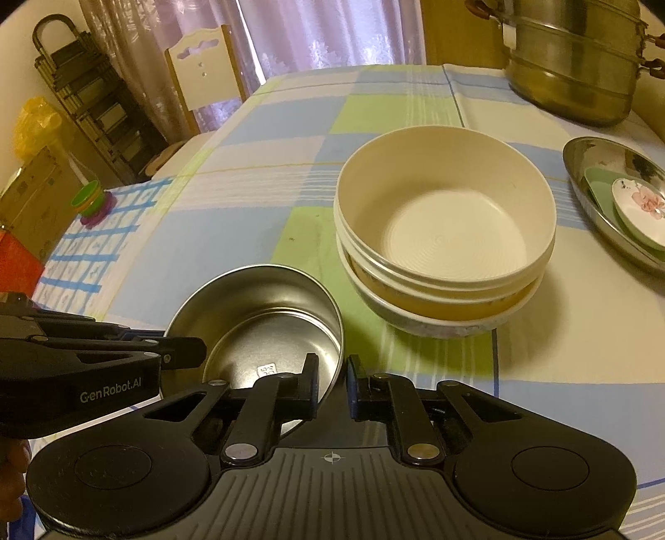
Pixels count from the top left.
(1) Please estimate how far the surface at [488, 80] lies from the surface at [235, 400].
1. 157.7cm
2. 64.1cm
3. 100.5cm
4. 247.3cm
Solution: 2. 64.1cm
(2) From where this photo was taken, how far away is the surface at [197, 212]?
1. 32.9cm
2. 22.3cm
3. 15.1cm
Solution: 1. 32.9cm
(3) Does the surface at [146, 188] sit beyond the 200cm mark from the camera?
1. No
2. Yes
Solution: 1. No
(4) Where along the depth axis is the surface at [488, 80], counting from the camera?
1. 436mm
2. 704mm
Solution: 1. 436mm
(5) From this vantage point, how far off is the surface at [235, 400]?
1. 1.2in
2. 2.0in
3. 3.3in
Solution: 3. 3.3in
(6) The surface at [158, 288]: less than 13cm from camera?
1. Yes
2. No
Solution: 2. No
